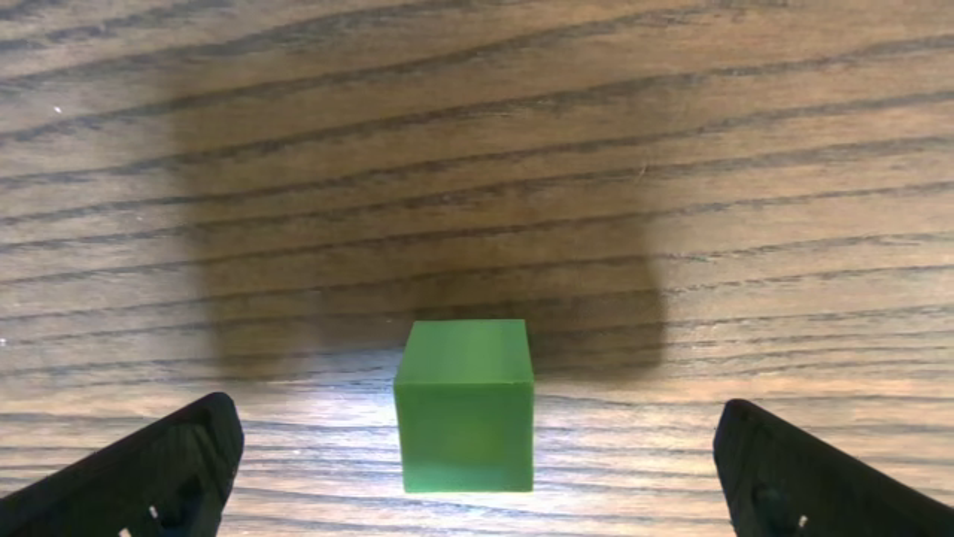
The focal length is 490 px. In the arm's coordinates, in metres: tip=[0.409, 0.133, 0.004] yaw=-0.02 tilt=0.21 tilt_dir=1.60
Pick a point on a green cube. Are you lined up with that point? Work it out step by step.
Green cube: at (465, 373)
Spot straight below the gripper: (476, 423)
Gap right in the image: about -0.002 m
Gap up in the image: about 0.013 m
Image right, in the arm's axes = (cos(yaw), sin(yaw)) = (cos(-0.02), sin(-0.02)) = (1.000, -0.020)
Image up, in the arm's axes = (-sin(yaw), cos(yaw)) = (0.020, 1.000)
Move = gap right * image right + gap up * image up = -0.002 * (1.000, -0.020) + 0.013 * (0.020, 1.000) = (-0.002, 0.013) m
Target = tip + move = (0.409, 0.133) + (-0.002, 0.013) = (0.407, 0.146) m
Length of the move = sqrt((-0.002)^2 + 0.013^2) = 0.013 m
Lined up (within 0.02 m)? 0.013 < 0.02, so yes
